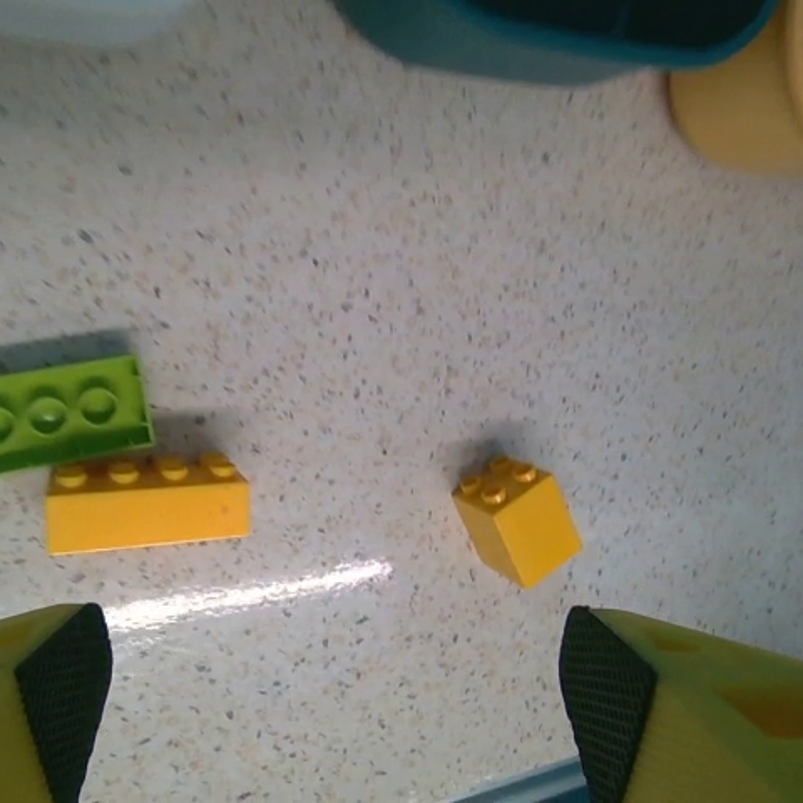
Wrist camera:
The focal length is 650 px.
> In standard pixel coordinates, does the small yellow-orange brick at 516,521 have a smaller x-coordinate than the long yellow-orange brick at 146,504?
No
> If this photo were printed across a two-page spread, which page would the long yellow-orange brick at 146,504 be on, right or left?
Left
> Shifting my gaze from the small yellow-orange brick at 516,521 to the green flat brick at 42,414 in this shot, do my eyes move right or left?
Left
> Suppose you trimmed away the left half of the picture. Would most of the green flat brick at 42,414 remain?
No
